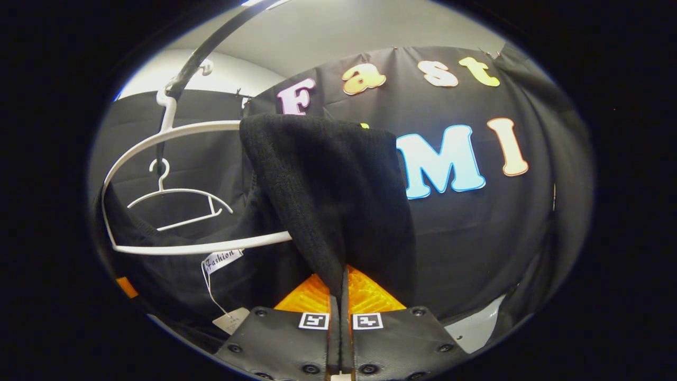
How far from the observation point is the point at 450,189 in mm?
577

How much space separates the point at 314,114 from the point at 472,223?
98.2 cm

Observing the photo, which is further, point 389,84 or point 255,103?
point 255,103

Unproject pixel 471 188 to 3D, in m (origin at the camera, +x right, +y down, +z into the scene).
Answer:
(0.540, -0.027, 0.538)

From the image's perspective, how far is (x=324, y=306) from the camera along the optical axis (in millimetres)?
75

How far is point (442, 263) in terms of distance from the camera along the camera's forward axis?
0.590 m

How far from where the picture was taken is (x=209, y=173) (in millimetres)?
919

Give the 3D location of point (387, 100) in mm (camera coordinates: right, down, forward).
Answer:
(223, -497, 655)

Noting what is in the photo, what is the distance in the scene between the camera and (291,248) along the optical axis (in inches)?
4.81

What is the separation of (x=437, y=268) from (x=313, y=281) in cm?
74.1

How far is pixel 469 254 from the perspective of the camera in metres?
0.543

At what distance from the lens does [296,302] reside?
0.078 m

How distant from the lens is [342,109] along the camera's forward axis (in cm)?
75.5

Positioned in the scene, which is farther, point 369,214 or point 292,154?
point 369,214

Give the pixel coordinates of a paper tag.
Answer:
[222, 261]

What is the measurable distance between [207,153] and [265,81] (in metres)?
2.347

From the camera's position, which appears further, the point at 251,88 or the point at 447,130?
the point at 251,88

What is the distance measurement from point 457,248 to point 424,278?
0.713 ft
